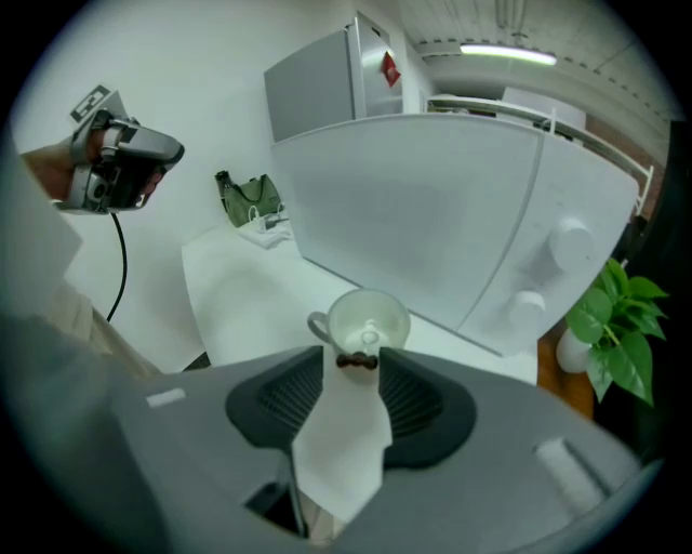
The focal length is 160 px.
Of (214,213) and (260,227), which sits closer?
(260,227)

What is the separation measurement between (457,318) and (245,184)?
832 millimetres

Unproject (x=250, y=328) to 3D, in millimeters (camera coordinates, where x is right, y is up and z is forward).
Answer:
(-172, -99, 254)

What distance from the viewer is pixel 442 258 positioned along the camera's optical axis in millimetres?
162

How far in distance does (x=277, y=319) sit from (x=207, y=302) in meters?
0.208

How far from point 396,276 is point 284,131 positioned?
3.007 ft

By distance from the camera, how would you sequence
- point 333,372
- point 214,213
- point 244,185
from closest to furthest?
1. point 333,372
2. point 244,185
3. point 214,213

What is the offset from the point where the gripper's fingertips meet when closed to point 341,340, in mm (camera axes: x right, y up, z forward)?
(1, -9, 35)

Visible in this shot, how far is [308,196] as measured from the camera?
0.246 meters

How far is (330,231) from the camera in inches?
10.33

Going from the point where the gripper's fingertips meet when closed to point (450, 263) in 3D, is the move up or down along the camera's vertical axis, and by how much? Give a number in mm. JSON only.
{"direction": "up", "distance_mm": 62}

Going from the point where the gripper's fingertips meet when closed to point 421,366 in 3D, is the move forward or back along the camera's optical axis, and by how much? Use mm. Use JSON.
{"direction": "back", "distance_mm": 22}

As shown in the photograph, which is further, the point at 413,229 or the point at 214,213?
the point at 214,213

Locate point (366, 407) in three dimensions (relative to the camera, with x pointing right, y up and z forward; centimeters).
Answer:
(2.2, -16.0, 16.0)

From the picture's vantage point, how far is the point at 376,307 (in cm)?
16.5

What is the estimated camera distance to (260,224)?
1.504 feet

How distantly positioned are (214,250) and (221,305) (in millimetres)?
332

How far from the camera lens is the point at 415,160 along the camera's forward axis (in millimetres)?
125

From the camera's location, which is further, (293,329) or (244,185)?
(244,185)

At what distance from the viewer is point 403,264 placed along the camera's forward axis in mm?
204

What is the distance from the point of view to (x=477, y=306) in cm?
16.0

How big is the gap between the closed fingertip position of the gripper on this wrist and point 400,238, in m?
0.139

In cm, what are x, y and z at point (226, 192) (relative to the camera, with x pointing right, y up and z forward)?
(-53.8, 35.6, 58.3)

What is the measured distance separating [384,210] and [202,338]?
1.240ft

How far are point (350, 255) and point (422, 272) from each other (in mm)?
118

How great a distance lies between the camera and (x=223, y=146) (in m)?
0.559

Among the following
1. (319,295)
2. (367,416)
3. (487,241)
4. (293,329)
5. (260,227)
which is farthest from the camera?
(260,227)
